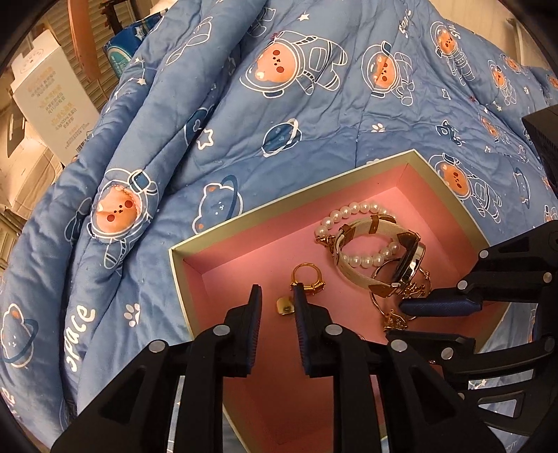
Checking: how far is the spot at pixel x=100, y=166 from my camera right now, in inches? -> The depth is 5.4 inches.
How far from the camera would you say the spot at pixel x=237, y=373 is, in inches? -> About 2.6 inches from the camera.
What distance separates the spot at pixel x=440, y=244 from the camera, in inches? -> It's about 6.0 inches away.
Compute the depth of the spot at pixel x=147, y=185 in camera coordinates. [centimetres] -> Close to 15.1 centimetres.
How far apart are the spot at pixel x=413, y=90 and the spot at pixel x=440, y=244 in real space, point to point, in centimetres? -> Straight line: 22.8 centimetres.
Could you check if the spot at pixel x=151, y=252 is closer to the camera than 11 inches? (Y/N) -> Y.
